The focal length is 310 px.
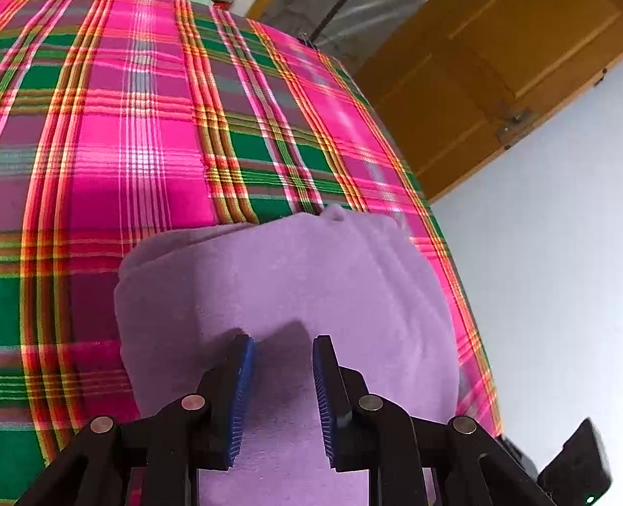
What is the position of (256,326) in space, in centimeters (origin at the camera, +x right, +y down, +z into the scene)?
(-2.3, 3.1, 12.6)

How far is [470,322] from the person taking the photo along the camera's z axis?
357mm

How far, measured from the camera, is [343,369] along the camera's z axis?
0.323ft

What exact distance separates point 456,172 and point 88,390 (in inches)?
49.02

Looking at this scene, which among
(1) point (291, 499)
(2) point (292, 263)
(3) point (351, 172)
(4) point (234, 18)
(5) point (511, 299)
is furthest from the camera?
(5) point (511, 299)

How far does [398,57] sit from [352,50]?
0.31 metres

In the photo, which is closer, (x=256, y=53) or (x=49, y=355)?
(x=49, y=355)

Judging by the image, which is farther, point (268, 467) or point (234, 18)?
point (234, 18)

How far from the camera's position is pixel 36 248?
4.45 inches

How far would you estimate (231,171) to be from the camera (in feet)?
0.74

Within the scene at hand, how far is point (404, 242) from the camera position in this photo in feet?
0.81

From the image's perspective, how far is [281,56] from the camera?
15.72 inches

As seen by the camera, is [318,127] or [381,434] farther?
[318,127]

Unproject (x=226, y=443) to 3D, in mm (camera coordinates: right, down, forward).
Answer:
(-21, 48, 64)

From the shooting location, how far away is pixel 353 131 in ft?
1.30

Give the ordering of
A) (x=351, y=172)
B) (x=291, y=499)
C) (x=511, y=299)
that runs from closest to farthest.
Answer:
(x=291, y=499) → (x=351, y=172) → (x=511, y=299)

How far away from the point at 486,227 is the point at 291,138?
119.0 cm

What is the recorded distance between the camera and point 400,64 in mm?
1373

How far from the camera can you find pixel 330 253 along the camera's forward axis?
17.2cm

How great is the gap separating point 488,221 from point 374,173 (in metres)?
1.07

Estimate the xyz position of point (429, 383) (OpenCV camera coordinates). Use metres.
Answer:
(0.085, 0.091, 0.192)

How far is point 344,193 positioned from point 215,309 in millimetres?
212

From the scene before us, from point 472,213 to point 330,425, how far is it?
1399 millimetres
